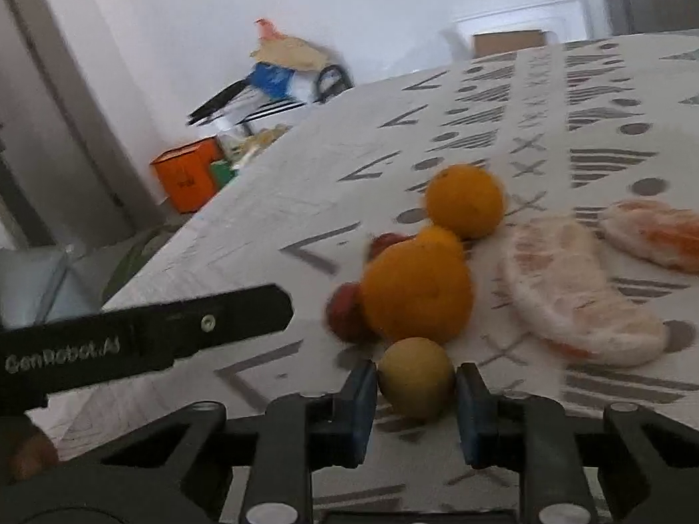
Input: Distance of the small yellow-green fruit at <414, 368> from the lens (millimetres)? A rough figure will do.
Output: 130 millimeters from the camera.
Input: the small orange at <466, 202>, width
In millimetres, please. A rough figure will do.
Output: Just about 37 millimeters.
Input: How far into the scene is the small orange at <466, 202>, counting from the camera (millimetres)? A rough figure will do.
Output: Approximately 226 millimeters.
